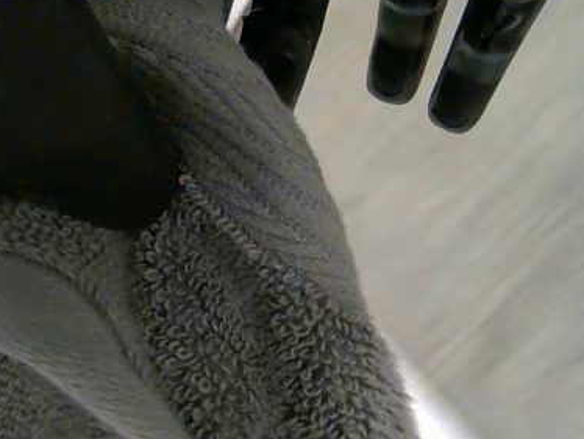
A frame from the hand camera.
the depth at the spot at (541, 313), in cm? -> Approximately 63.5 cm.
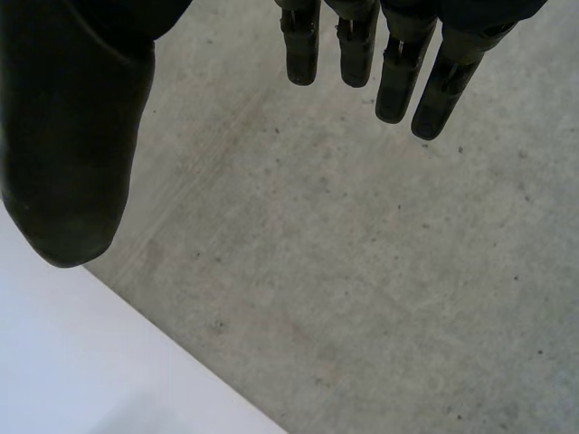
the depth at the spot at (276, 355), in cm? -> Approximately 64.1 cm.
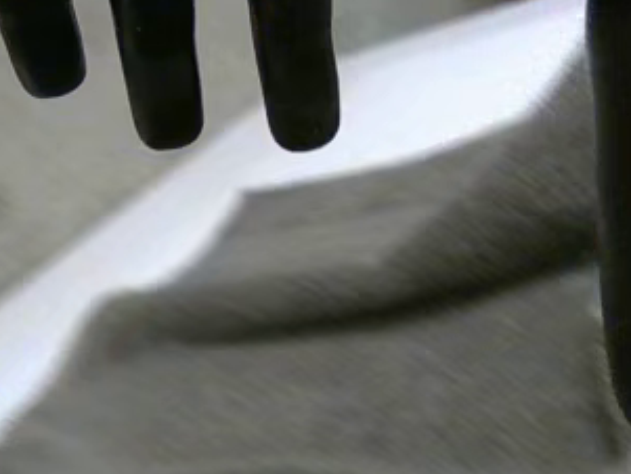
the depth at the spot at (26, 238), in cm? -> Approximately 71.9 cm.
